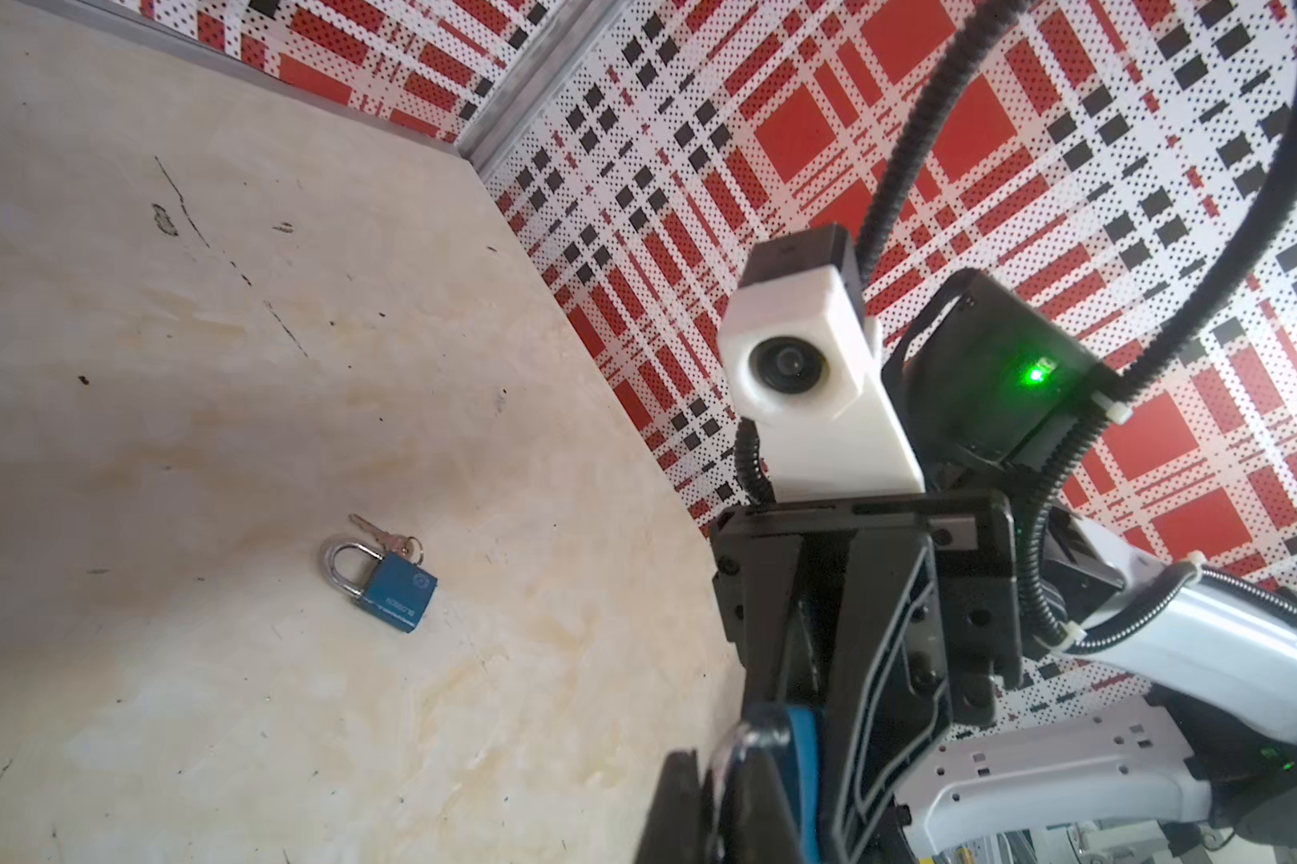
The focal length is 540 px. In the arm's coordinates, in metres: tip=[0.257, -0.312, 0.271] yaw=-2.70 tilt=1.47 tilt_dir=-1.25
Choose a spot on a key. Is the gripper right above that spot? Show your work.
Key: pixel (397, 543)
Where the gripper would land: below the picture
Gap right in the picture ≈ -0.027 m
Gap up in the picture ≈ 0.219 m
Picture right, in the arm's axes = (cos(yaw), sin(yaw)) = (cos(-2.70), sin(-2.70)) = (-0.904, -0.427)
Picture up, in the arm's axes = (-sin(yaw), cos(yaw)) = (0.427, -0.904)
Move = gap right · picture right + gap up · picture up = -0.027 · (-0.904, -0.427) + 0.219 · (0.427, -0.904) = (0.118, -0.186) m
Target = tip + move = (0.257, -0.312) + (0.118, -0.186) = (0.375, -0.498) m
Distance to move = √(0.118² + (-0.186)²) = 0.220 m
Lined up (within 0.02 m)? 0.220 ≥ 0.02, so no
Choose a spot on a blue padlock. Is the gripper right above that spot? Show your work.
Blue padlock: pixel (397, 589)
Where the gripper would land: below the picture
Gap right in the picture ≈ -0.014 m
Gap up in the picture ≈ 0.183 m
Picture right, in the arm's axes = (cos(yaw), sin(yaw)) = (cos(-2.70), sin(-2.70)) = (-0.904, -0.427)
Picture up, in the arm's axes = (-sin(yaw), cos(yaw)) = (0.427, -0.904)
Move = gap right · picture right + gap up · picture up = -0.014 · (-0.904, -0.427) + 0.183 · (0.427, -0.904) = (0.091, -0.159) m
Target = tip + move = (0.257, -0.312) + (0.091, -0.159) = (0.348, -0.471) m
Distance to move = √(0.091² + (-0.159)²) = 0.183 m
Lined up (within 0.02 m)? 0.183 ≥ 0.02, so no
